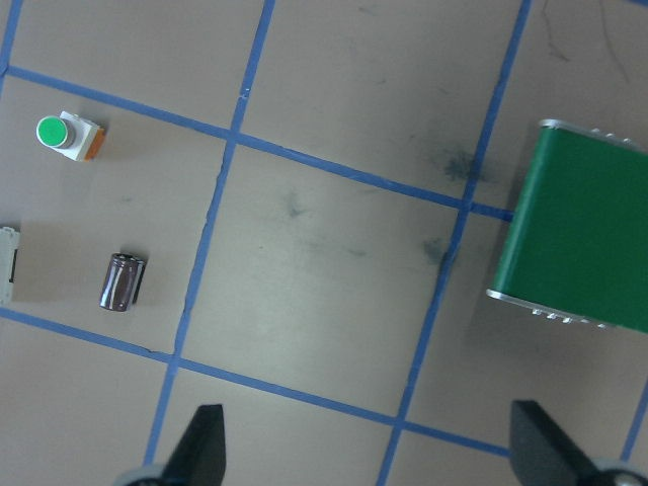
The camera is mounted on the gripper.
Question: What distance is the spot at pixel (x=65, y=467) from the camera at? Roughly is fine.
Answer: 495 millimeters

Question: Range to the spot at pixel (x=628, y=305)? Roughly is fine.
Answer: 406 millimeters

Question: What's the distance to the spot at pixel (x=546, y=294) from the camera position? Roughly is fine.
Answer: 405 millimeters

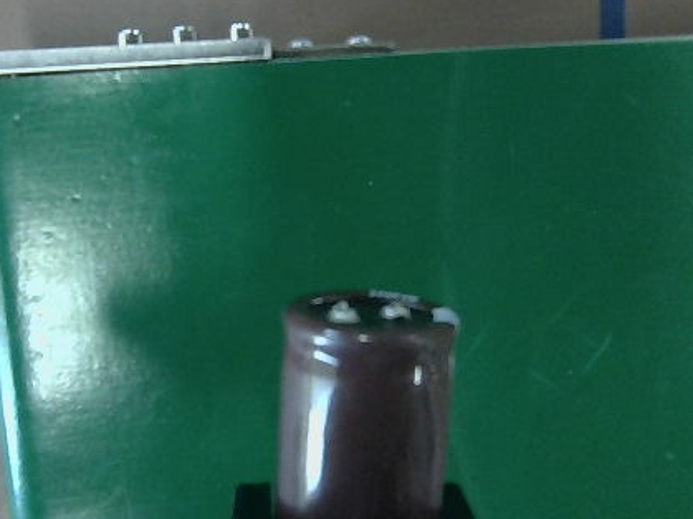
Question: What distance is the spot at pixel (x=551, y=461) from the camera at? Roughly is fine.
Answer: 227 millimeters

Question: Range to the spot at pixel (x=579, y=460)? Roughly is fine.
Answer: 229 millimeters

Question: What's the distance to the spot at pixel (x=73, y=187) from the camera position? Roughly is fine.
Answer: 190 millimeters

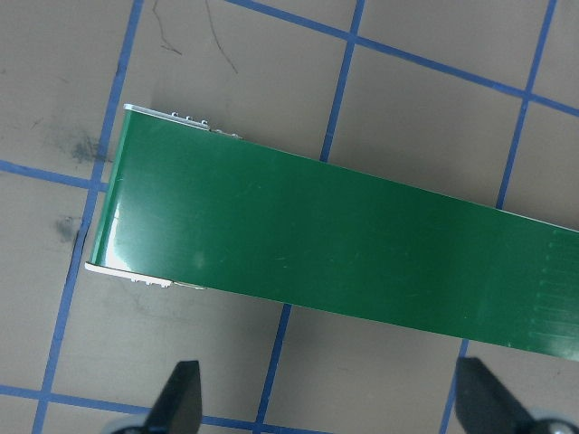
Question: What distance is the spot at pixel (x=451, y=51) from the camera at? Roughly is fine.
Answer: 523 millimeters

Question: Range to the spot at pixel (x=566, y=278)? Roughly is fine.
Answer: 487 millimeters

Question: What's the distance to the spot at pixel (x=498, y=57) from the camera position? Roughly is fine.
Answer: 535 millimeters

